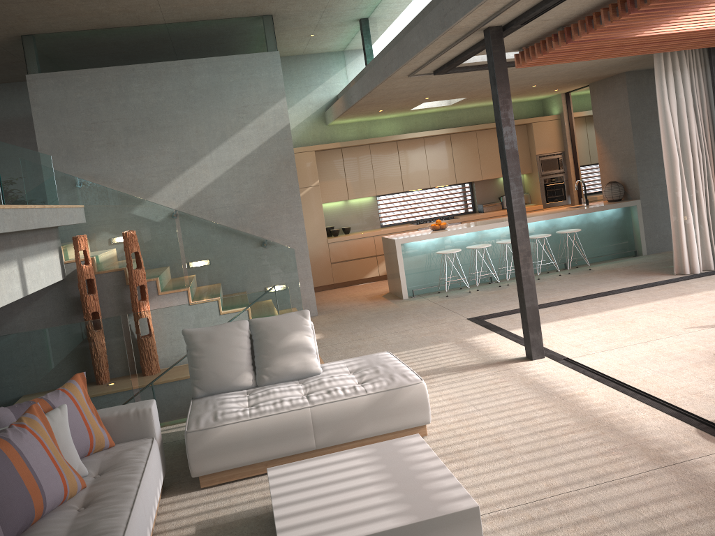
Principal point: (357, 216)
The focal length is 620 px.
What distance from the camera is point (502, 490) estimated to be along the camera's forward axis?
3.34 m

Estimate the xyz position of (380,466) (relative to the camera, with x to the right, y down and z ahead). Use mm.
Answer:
(121, 1335, 3290)

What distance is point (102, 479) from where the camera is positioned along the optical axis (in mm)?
3254

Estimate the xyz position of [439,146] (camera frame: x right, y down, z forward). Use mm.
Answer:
(1537, -1312, 11559)

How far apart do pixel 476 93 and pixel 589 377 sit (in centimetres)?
600

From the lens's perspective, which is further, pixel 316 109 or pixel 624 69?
pixel 316 109

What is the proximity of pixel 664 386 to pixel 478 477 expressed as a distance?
1.86 meters

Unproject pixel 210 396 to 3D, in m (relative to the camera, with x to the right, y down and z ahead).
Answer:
(-1.06, 1.30, 4.46)

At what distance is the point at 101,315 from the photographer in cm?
691

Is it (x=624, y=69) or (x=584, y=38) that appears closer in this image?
(x=584, y=38)

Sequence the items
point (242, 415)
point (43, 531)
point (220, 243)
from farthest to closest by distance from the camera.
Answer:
point (220, 243) > point (242, 415) > point (43, 531)

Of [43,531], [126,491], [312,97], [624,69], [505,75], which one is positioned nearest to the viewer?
[43,531]

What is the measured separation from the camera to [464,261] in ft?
31.1

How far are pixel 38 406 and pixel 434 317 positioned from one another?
516cm

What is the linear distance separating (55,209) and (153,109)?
2.95 m

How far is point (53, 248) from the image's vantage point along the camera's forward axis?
21.3 ft

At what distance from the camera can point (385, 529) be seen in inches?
106

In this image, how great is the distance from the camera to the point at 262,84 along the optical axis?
863 centimetres

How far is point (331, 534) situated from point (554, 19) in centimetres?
451

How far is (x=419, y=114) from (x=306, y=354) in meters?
7.93

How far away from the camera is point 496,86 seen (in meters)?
5.36

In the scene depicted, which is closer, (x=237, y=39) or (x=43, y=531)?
(x=43, y=531)

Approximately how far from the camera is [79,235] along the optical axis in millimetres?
6705
